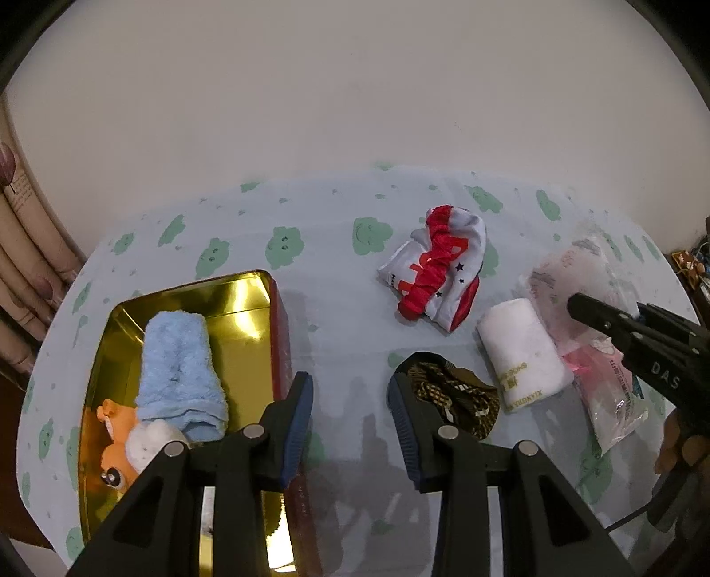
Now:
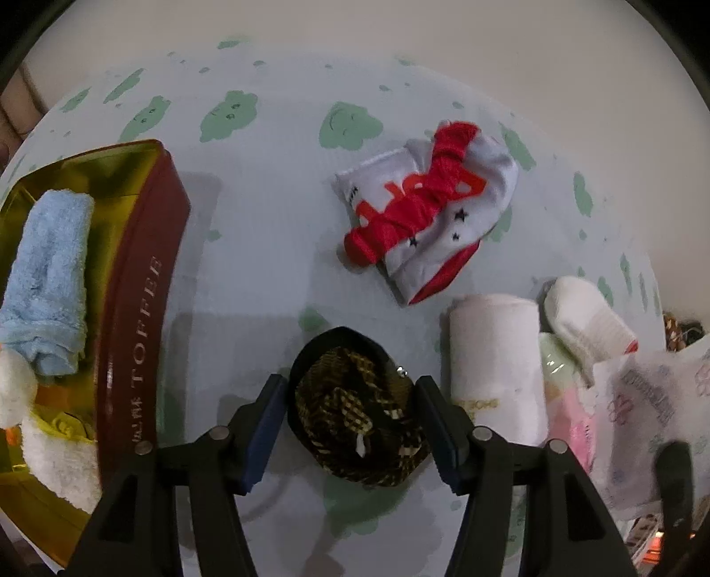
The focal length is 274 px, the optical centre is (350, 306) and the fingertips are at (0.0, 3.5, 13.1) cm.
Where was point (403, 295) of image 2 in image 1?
[444, 328]
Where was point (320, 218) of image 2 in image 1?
[377, 301]
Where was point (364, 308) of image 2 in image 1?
[424, 343]
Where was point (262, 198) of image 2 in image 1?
[336, 298]
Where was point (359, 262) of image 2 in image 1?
[411, 318]
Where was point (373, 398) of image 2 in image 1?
[444, 381]
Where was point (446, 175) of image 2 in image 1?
[442, 246]
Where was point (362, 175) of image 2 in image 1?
[395, 266]
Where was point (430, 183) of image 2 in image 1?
[435, 256]
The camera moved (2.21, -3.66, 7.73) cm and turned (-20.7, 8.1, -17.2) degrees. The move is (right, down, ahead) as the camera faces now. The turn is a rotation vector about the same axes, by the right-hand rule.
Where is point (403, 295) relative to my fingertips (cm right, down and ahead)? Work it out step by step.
Match in image 1: (444, 328)
Lens distortion: small
Corrected for the turn = (444, 328) rotated by (20.7, -8.1, 17.2) degrees = (408, 251)
Shift in y = 251 − 295 = -44 px
Pixels from centre = 251 − 306 = -55 px
Depth = (focal length × move down − pixels from centre × move ahead) / shift = (274 × (-3.66) − (-55) × 7.73) / (-44) = (-1002.84 − (-425.15)) / (-44) = -577.69 / (-44) = 13.1 cm
Right of the camera = (x − centre x) × depth / focal length = (403 − 350) × 13.1 / 274 = 2.5 cm
Down from the camera = (y − centre y) × depth / focal length = (295 − 306) × 13.1 / 274 = -0.5 cm
From the fingertips = (right, down, depth) − fingertips = (2.5, -0.5, 13.1) − (0.0, 3.5, 13.1) = (2.5, -4.0, 0.0) cm
Between the fingers? no
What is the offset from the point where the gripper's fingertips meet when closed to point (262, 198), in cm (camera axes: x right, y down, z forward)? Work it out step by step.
Match in image 1: (336, 298)
Lens distortion: too large to triangulate
Depth by eye ≈ 14.9 cm
Right of the camera ≈ -5.2 cm
Down from the camera ≈ -6.5 cm
From the fingertips = (right, down, depth) − fingertips = (-5.2, -6.5, 14.9) − (0.0, 3.5, 13.1) = (-5.2, -10.0, 1.8) cm
Between the fingers? no
